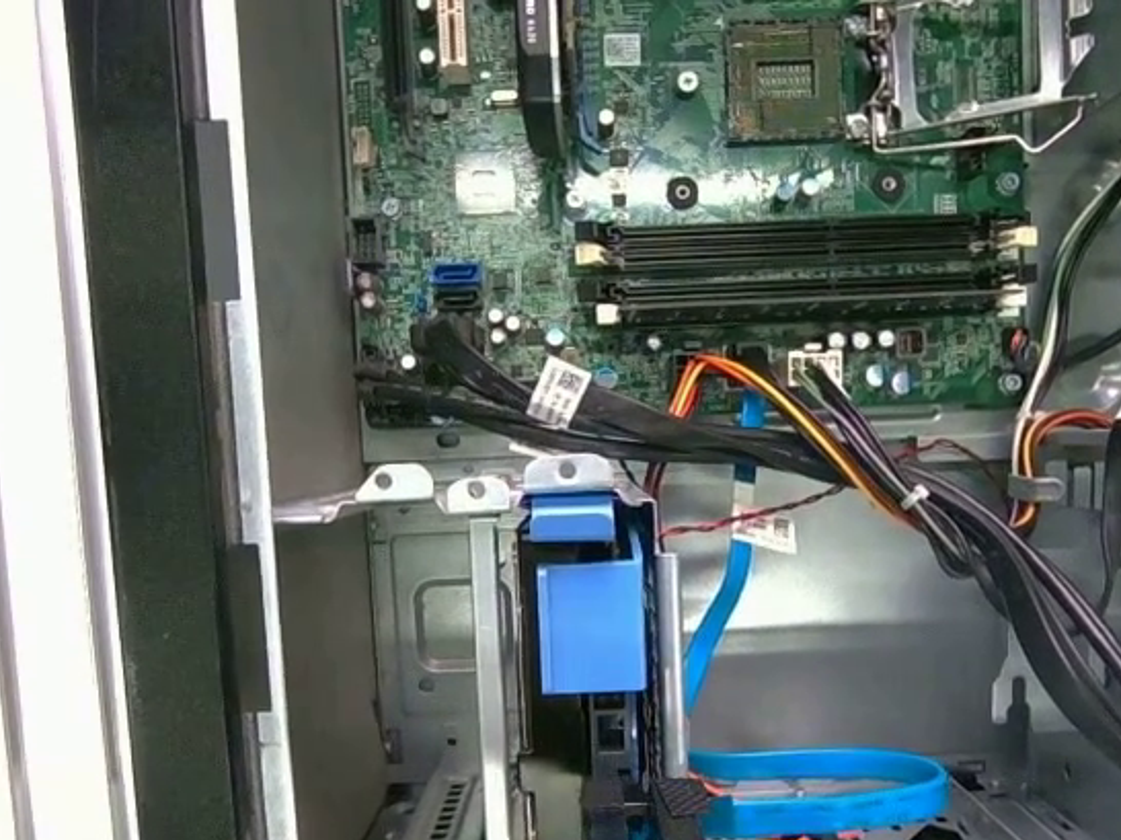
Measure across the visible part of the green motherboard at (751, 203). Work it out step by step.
Actual size: about 24.6 cm
Edges: (350, 203), (1023, 203)
Size in pixels = 1023 - 350 = 673 px
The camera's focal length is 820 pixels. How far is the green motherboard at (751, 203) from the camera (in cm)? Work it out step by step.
Depth = focal length * actual size / size in pixels = 820 * 24.6 / 673 = 30.0 cm
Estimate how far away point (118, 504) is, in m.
0.145
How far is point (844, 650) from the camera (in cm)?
32.6
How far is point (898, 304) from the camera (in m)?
0.287
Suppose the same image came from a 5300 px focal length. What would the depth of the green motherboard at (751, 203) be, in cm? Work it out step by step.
Depth = focal length * actual size / size in pixels = 5300 * 24.6 / 673 = 193.7 cm
